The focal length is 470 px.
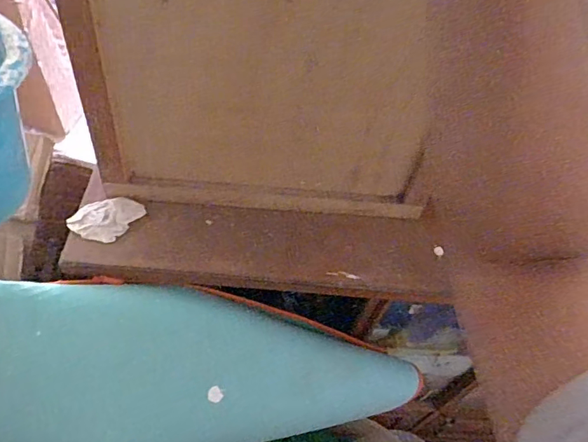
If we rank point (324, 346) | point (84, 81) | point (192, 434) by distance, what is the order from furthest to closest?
1. point (324, 346)
2. point (192, 434)
3. point (84, 81)

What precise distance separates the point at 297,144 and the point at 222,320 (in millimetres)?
272

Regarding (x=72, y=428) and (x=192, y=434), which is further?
(x=192, y=434)

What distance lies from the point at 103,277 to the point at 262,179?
0.812 feet

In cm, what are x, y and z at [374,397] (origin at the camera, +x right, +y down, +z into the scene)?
(14.2, 31.1, 83.1)

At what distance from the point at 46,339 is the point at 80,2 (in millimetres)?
373

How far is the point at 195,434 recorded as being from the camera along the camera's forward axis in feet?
2.058

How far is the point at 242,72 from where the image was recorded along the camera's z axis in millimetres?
587

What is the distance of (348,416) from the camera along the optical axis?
801mm

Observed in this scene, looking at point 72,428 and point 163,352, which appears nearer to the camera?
point 72,428

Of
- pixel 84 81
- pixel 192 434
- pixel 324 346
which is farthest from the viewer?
pixel 324 346

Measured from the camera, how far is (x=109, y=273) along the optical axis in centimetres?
60.6

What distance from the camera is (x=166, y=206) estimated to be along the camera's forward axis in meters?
0.646

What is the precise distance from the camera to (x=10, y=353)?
0.545 meters

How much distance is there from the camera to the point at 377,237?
0.681 meters

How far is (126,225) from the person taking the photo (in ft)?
2.044

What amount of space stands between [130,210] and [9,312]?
0.608 feet

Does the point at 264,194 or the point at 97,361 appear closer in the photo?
the point at 97,361

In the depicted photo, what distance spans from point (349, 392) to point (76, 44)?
0.658 meters

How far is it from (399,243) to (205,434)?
1.208 feet

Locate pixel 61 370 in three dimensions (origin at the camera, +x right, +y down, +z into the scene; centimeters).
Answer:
(-27.3, 17.6, 55.5)

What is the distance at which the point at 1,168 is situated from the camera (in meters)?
0.314

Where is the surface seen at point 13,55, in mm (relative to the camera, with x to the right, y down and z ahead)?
(-174, -103, 292)
